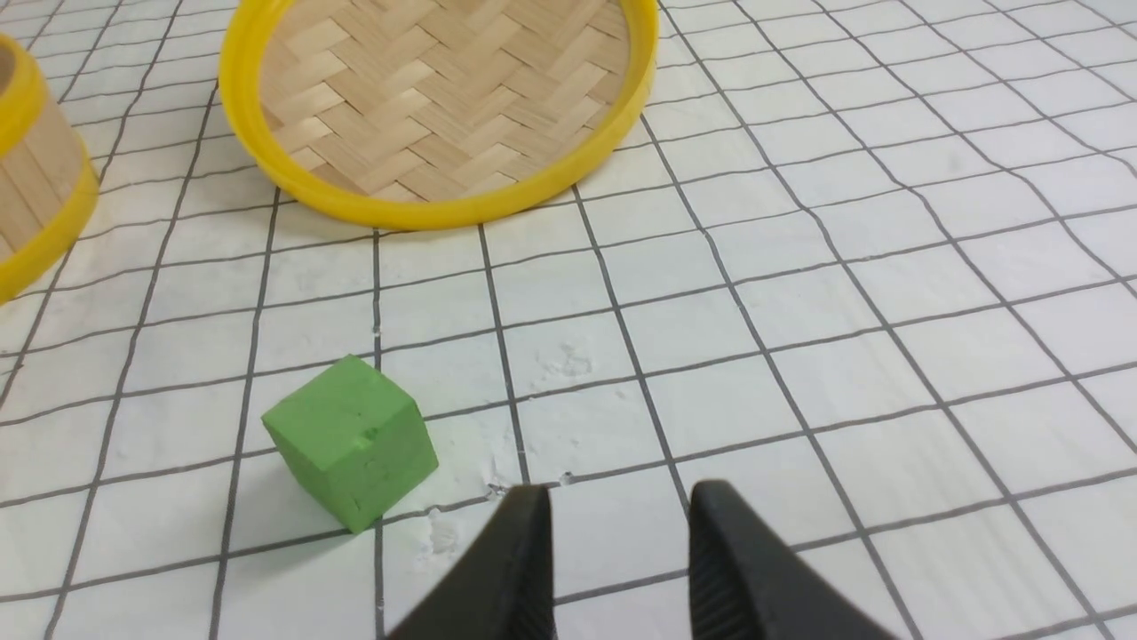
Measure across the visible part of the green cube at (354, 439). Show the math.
Physical size: about 4.5 cm
Edge pixels: (309, 381), (401, 499)
Size in the image = sqrt((401 - 309)^2 + (499 - 381)^2) = 150 px
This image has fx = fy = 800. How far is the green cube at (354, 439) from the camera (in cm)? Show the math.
Depth = focal length * physical size / size in the image = 800 * 4.5 / 150 = 24.0 cm
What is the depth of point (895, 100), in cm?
41.4
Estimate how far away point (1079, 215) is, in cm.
33.4
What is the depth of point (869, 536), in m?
0.234
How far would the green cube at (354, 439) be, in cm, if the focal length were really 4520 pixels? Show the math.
Depth = focal length * physical size / size in the image = 4520 * 4.5 / 150 = 135.6 cm
